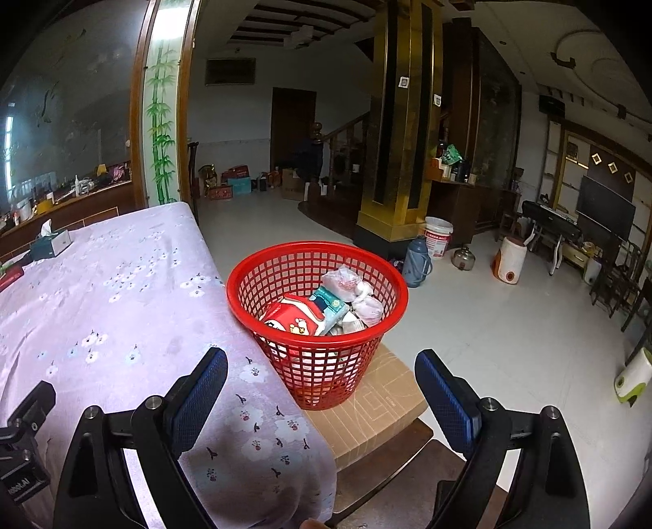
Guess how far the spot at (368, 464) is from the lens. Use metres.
Maybe 0.352 m.

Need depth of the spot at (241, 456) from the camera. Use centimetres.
I'd say 12.8 cm.

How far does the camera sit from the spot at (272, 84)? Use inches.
It's about 141.7 in away.

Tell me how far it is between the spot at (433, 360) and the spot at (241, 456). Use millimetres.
Looks like 134 mm.

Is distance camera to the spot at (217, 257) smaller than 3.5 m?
Yes.

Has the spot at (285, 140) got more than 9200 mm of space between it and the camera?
No.

